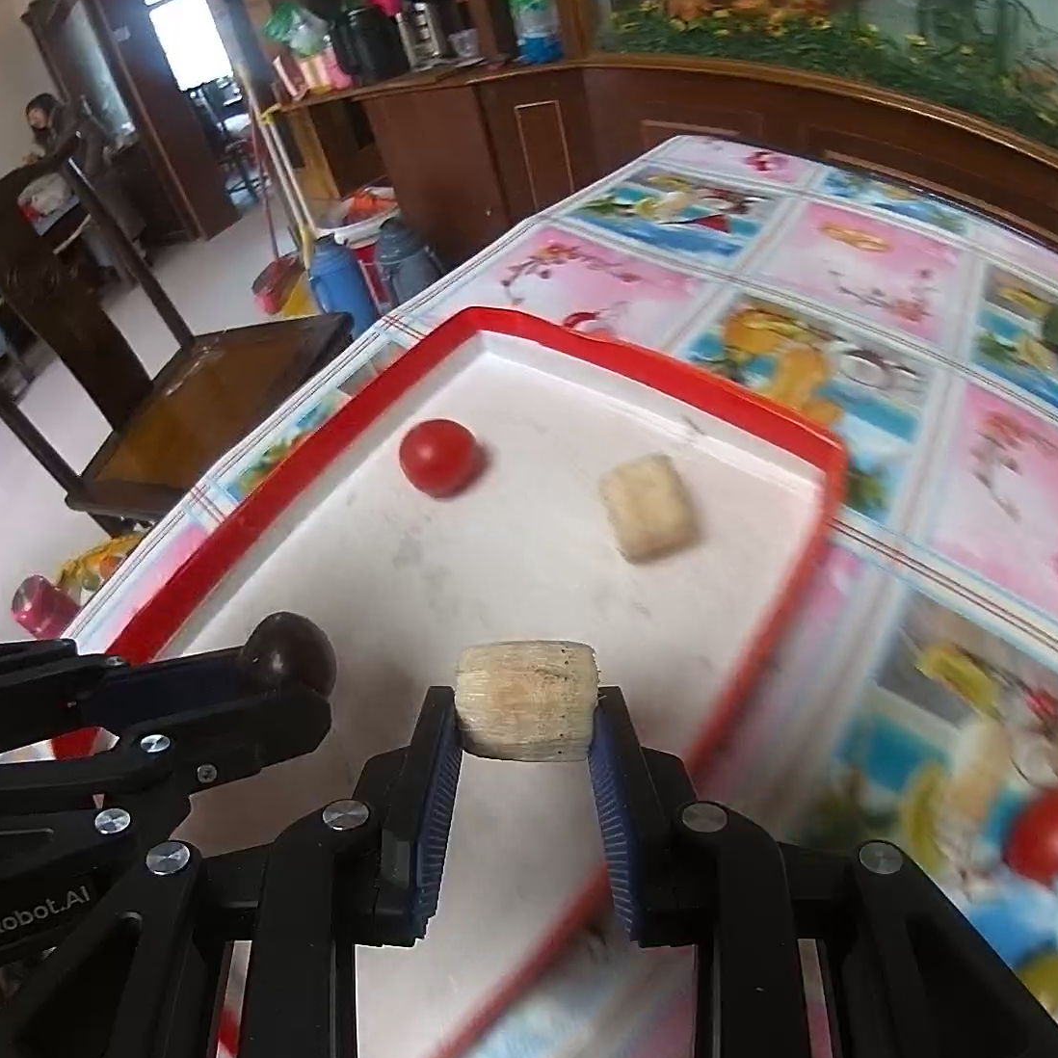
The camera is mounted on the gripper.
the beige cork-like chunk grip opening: 2.7 centimeters
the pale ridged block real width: 2.9 centimeters
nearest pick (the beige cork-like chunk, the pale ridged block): the beige cork-like chunk
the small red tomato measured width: 3.2 centimeters
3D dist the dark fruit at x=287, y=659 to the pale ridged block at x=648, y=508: 12.1 centimeters
